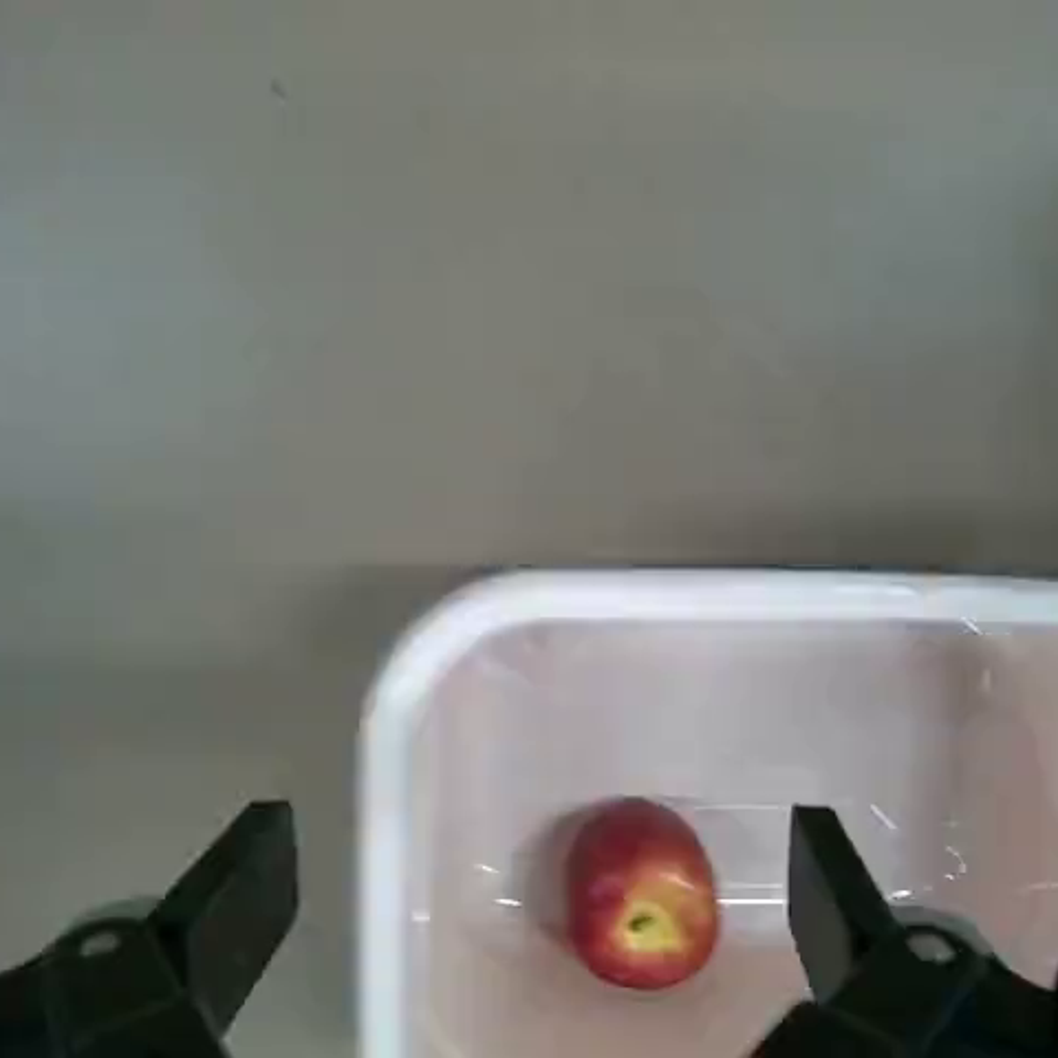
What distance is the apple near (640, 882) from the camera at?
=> 37.6 centimetres or so.
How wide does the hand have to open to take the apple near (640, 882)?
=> Around 6.8 centimetres, I'd say.
